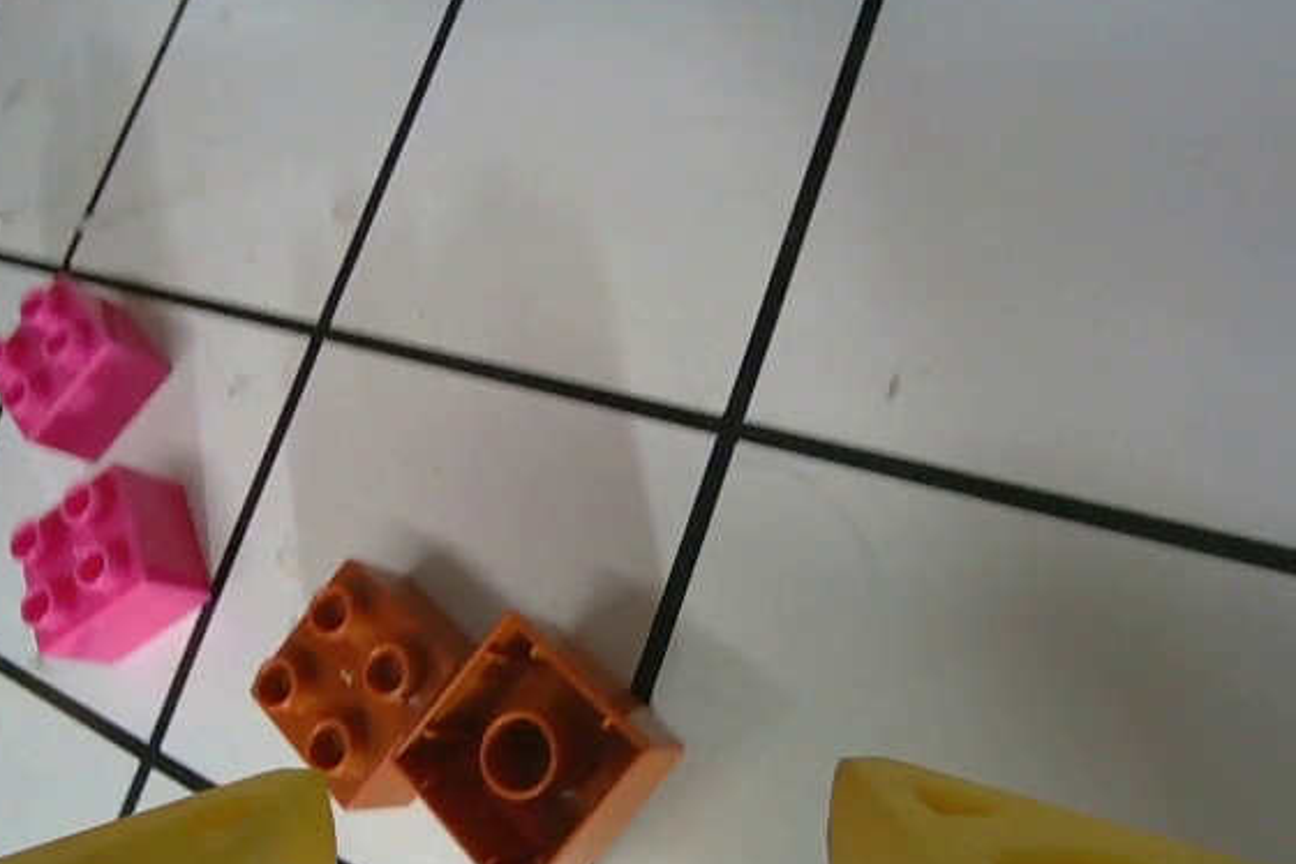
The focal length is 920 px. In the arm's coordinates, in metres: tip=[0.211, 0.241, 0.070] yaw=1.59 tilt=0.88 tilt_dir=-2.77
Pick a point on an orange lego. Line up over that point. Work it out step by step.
Orange lego: pixel (539, 756)
Going straight down, the gripper lands at: (726, 807)
Offset right in the image: about -0.027 m
Offset up in the image: about 0.009 m
Image right, in the arm's axes = (cos(yaw), sin(yaw)) = (cos(1.59), sin(1.59)) = (-0.019, 1.000)
Image up, in the arm's axes = (-sin(yaw), cos(yaw)) = (-1.000, -0.019)
Move = offset right * image right + offset up * image up = -0.027 * (-0.019, 1.000) + 0.009 * (-1.000, -0.019) = (-0.008, -0.027) m
Target = tip + move = (0.211, 0.241) + (-0.008, -0.027) = (0.203, 0.214) m
Length of the move = sqrt((-0.008)^2 + (-0.027)^2) = 0.028 m
Lined up before moving (within 0.02 m)? 0.028 >= 0.02, so no
